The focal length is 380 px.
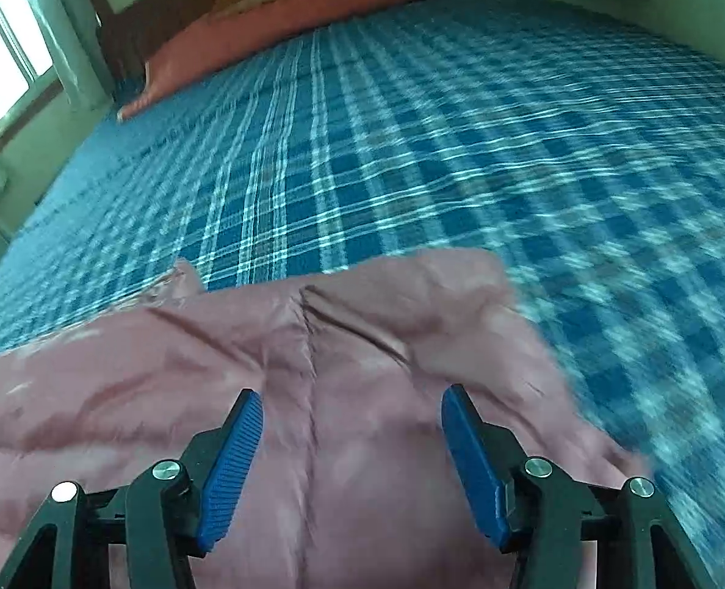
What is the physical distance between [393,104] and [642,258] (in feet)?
0.95

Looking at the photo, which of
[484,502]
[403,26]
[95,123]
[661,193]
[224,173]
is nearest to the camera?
[484,502]

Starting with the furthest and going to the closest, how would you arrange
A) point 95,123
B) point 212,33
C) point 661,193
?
point 95,123 → point 212,33 → point 661,193

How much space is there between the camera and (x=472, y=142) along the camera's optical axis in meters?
0.28

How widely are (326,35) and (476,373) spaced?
0.82 meters

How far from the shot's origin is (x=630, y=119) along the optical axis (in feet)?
0.81

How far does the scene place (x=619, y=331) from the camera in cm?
15.0

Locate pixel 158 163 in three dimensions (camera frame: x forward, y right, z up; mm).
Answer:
(494, -315, 205)

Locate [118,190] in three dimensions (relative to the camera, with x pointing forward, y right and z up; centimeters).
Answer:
(49.3, -38.9, 17.0)

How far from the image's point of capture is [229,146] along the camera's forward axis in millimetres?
427

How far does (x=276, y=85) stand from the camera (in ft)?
1.75

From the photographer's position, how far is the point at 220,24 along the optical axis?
814 millimetres

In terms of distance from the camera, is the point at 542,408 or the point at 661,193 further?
the point at 661,193

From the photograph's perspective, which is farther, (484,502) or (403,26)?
(403,26)

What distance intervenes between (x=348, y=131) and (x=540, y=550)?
14.35 inches

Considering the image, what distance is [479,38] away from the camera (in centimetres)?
45.1

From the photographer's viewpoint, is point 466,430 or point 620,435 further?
point 620,435

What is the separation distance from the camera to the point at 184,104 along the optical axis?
27.10 inches

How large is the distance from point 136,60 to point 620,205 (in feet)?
5.26

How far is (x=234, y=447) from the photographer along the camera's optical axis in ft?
0.29

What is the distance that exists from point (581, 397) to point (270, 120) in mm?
453

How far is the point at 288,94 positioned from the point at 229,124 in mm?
96

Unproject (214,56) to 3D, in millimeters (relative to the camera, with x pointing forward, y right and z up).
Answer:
(801, -391, 641)
